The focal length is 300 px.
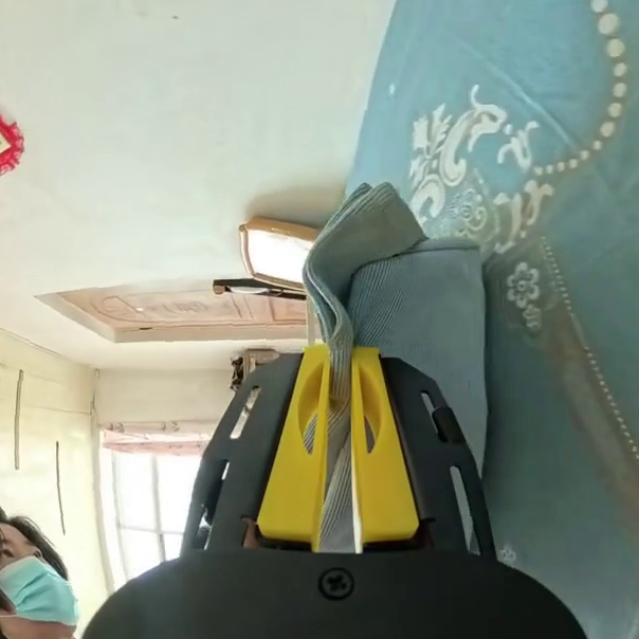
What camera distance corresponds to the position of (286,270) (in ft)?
4.258

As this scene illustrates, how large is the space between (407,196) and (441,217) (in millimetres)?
117

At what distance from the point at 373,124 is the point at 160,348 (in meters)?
2.750

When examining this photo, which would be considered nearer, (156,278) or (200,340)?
(156,278)

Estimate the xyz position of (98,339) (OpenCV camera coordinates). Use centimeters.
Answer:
(-202.7, 12.4, 230.8)

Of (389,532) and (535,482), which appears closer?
(389,532)

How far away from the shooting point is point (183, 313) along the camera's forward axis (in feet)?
7.103

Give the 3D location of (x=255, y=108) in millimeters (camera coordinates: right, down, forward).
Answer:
(-165, -537, 649)

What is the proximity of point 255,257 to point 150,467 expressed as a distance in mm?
3515

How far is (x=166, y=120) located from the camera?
0.642m

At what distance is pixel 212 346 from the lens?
8.708 feet

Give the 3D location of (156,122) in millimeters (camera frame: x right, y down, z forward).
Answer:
(-437, -537, 640)

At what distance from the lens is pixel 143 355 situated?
2844 millimetres

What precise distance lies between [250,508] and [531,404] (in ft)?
0.740

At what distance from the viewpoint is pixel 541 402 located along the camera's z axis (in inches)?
7.07

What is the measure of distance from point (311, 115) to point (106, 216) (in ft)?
2.779

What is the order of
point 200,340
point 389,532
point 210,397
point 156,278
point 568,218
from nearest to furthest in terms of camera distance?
point 389,532 < point 568,218 < point 156,278 < point 200,340 < point 210,397

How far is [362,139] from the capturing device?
0.689 m

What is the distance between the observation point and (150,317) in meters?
2.227

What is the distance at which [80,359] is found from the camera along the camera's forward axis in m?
2.871

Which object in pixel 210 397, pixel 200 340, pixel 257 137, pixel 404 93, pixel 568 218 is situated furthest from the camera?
pixel 210 397

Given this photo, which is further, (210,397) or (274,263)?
(210,397)

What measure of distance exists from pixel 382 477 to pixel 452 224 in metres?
0.340
